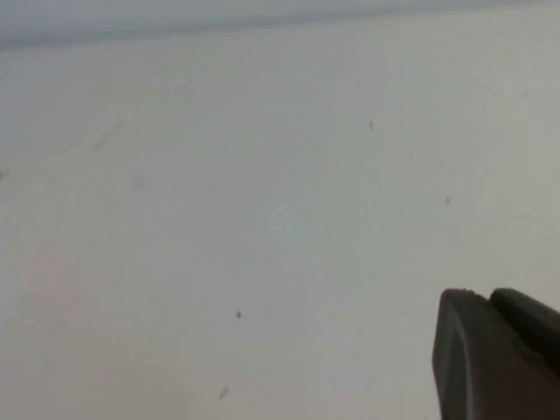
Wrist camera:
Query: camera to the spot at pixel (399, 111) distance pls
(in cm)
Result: Around 40.8 cm
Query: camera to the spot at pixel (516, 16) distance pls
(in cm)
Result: Around 49.2 cm
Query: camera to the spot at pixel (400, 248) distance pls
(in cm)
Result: Around 31.0 cm
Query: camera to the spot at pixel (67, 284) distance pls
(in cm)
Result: Around 32.7 cm
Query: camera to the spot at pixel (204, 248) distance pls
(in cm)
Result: Around 33.3 cm
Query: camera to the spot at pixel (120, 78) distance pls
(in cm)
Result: Around 50.8 cm
